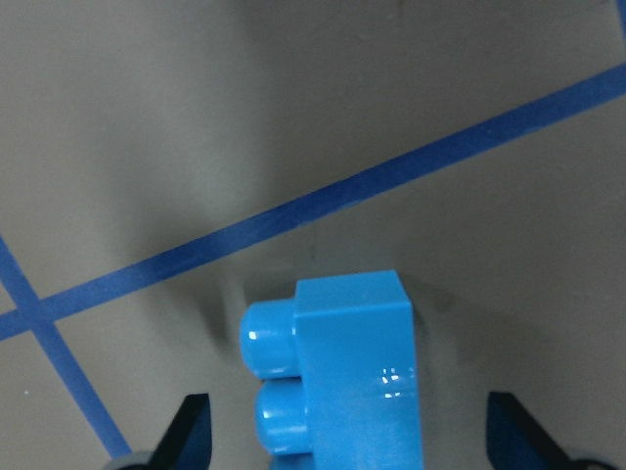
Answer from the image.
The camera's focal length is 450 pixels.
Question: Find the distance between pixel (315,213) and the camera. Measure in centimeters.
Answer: 16.0 centimeters.

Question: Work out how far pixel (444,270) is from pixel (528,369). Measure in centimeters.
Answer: 5.4 centimeters.

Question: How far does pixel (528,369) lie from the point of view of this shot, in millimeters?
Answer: 177 millimeters.

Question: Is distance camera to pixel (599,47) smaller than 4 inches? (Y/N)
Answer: N.

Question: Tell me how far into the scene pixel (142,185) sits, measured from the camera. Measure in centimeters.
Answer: 15.8 centimeters.

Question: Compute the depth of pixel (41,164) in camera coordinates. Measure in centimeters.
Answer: 15.6 centimeters.

